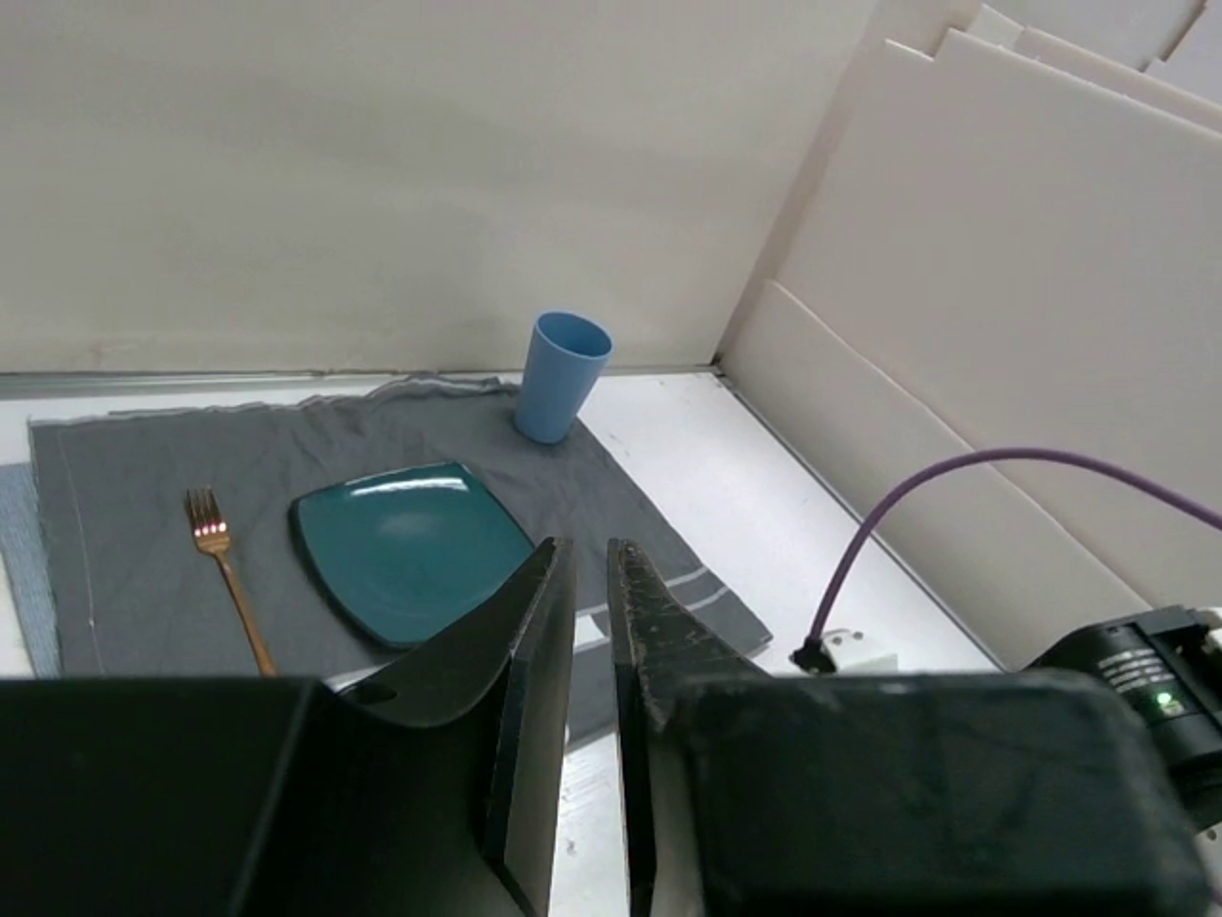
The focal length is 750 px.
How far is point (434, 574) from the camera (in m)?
0.615
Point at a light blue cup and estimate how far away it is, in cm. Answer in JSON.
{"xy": [569, 348], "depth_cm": 81.8}
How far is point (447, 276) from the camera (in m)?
0.811
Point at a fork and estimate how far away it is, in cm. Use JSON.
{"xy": [210, 530], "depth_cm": 57.4}
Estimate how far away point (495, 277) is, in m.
0.848
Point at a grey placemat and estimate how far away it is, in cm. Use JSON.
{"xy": [142, 602], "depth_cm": 51.2}
